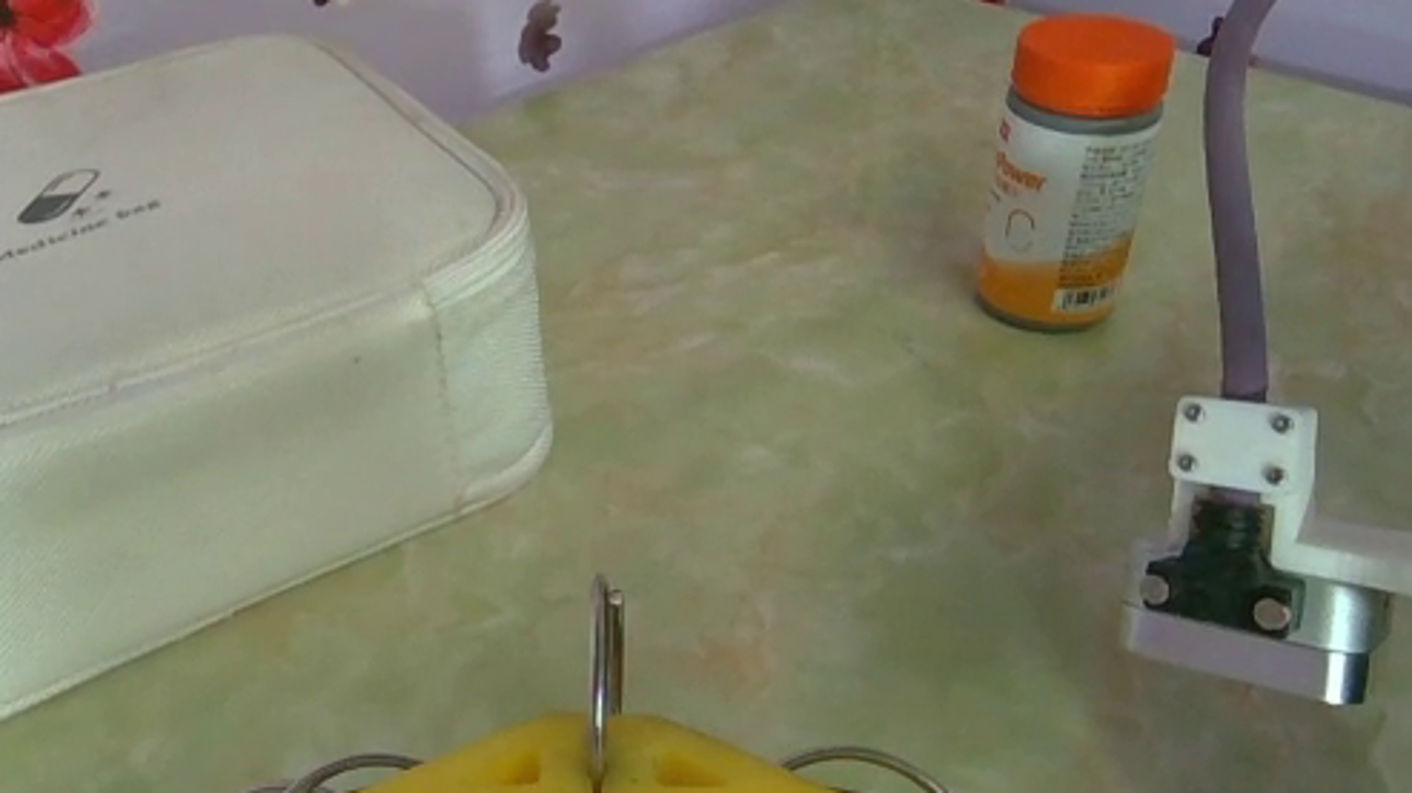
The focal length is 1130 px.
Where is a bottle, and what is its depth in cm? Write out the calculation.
Pixel: (1089, 75)
Opposite edges: (1038, 327), (1102, 19)
Size in pixels = sqrt((1102 - 1038)^2 + (327 - 19)^2) = 315 px
True size ≈ 11.4 cm
Depth = focal length * true size / size in pixels = 1130 * 11.4 / 315 = 40.9 cm
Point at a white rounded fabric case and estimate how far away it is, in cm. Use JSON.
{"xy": [58, 370], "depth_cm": 28.8}
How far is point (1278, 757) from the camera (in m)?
0.281
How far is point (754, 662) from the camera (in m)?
0.314
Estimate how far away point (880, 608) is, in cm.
32.7
